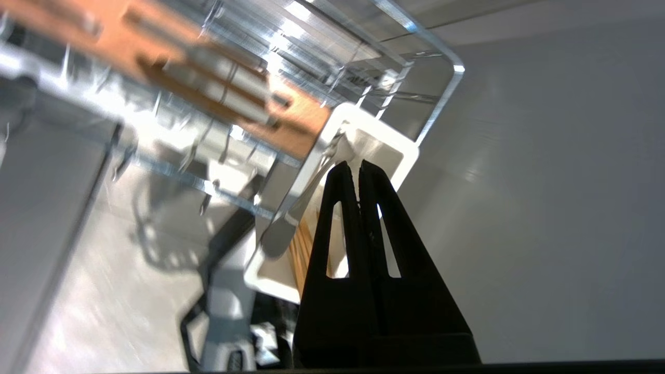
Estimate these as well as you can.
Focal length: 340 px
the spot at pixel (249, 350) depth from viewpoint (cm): 67.9
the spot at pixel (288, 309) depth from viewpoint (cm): 74.2
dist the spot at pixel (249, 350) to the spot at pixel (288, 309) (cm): 11.3
